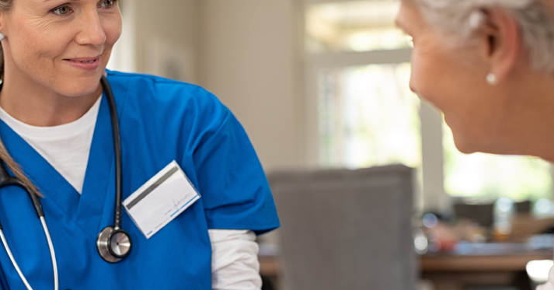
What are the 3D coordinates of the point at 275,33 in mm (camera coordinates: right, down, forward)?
(-13, -884, 6924)

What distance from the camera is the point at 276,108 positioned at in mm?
6901

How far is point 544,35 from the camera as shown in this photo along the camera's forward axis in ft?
2.29

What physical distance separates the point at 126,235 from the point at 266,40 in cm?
572

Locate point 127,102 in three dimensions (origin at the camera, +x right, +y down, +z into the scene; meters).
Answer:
(-0.25, -0.07, 1.45)

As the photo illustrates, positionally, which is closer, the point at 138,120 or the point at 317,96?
the point at 138,120

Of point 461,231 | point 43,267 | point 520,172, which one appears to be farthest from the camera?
point 520,172

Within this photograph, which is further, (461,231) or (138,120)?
(461,231)

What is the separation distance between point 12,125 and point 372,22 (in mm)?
5619

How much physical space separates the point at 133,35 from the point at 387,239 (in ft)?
12.9

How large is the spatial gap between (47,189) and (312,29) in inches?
228

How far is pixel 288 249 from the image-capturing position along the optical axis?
105 inches

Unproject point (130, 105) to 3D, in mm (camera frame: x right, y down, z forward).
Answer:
(-245, -66, 1450)

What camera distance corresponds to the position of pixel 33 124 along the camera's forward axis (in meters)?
1.39

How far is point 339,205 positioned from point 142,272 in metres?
1.34

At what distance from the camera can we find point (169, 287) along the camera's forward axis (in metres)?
1.31

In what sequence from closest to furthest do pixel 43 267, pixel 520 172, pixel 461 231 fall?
pixel 43 267 < pixel 461 231 < pixel 520 172

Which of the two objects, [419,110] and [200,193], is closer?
[200,193]

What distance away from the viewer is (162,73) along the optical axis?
651 cm

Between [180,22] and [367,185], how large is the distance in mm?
4491

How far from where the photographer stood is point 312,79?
6910 millimetres

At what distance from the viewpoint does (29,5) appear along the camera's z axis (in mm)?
1291

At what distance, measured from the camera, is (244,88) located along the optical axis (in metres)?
7.00
